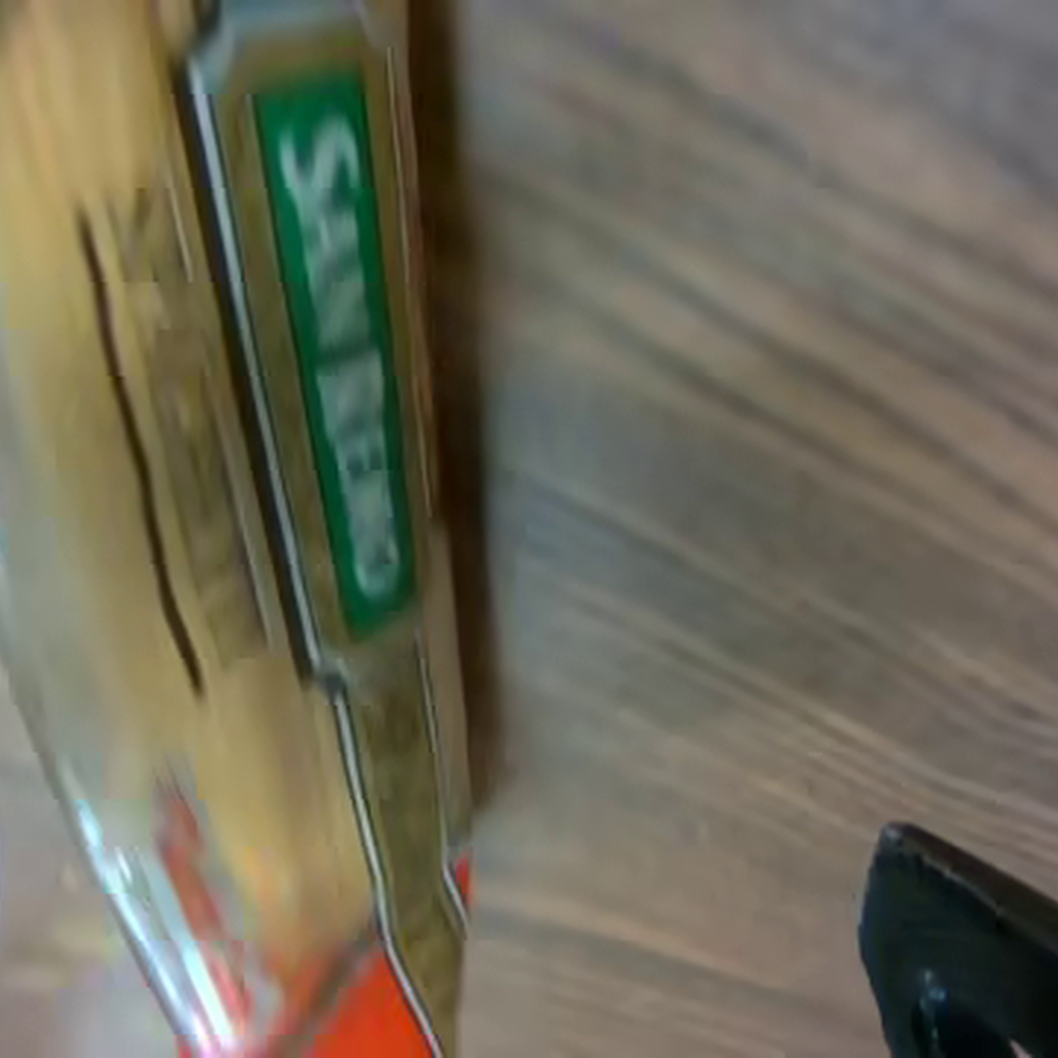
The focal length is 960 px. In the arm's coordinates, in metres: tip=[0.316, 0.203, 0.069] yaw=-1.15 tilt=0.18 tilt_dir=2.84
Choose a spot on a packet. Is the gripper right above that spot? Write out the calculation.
Packet: pixel (74, 312)
Going straight down, the gripper lands at: (478, 496)
Gap right in the image ≈ -0.039 m
Gap up in the image ≈ 0.047 m
Image right, in the arm's axes = (cos(yaw), sin(yaw)) = (cos(-1.15), sin(-1.15)) = (0.408, -0.913)
Image up, in the arm's axes = (-sin(yaw), cos(yaw)) = (0.913, 0.408)
Move = gap right × image right + gap up × image up = -0.039 × (0.408, -0.913) + 0.047 × (0.913, 0.408) = (0.027, 0.055) m
Goal = tip + move = (0.316, 0.203) + (0.027, 0.055) = (0.343, 0.258) m
Length of the move = √(0.027² + 0.055²) = 0.061 m
Lined up (within 0.02 m)? 0.061 ≥ 0.02, so no
